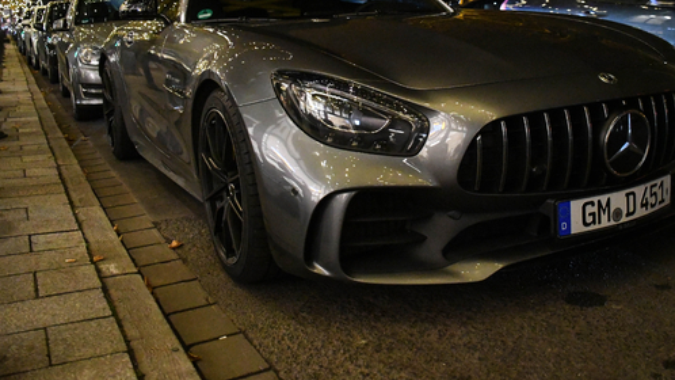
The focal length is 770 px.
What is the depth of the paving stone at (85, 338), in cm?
263.5
